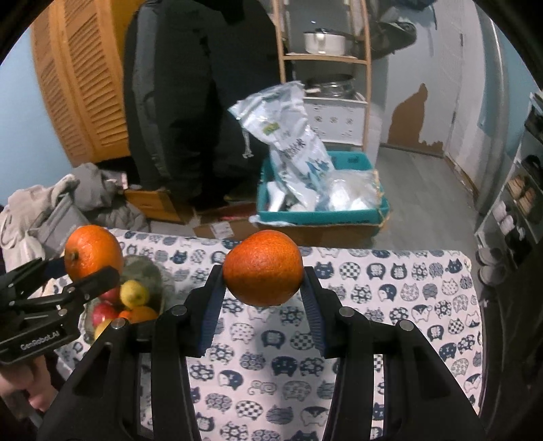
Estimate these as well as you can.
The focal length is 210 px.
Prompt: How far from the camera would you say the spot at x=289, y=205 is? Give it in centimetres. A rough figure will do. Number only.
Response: 59

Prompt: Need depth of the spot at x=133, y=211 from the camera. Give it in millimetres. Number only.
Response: 945

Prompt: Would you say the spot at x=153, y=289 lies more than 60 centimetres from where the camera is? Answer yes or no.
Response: no

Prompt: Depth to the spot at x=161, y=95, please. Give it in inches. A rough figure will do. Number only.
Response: 17

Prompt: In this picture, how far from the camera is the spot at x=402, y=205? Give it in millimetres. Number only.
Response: 955

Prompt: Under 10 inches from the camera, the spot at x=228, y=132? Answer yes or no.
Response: no

